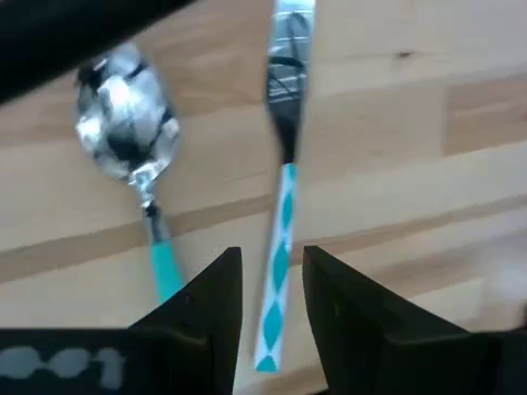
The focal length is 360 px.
In the camera's view, which way would the knife at 277,214 need to slide to line up with the spoon at 133,154: left or right?
A) right
B) left

B

To widen the gap between the spoon at 133,154 and the knife at 277,214 by nudging only the knife at 277,214, which side of the knife at 277,214 do you touch, left or right, in the camera's view?
A) right
B) left

B

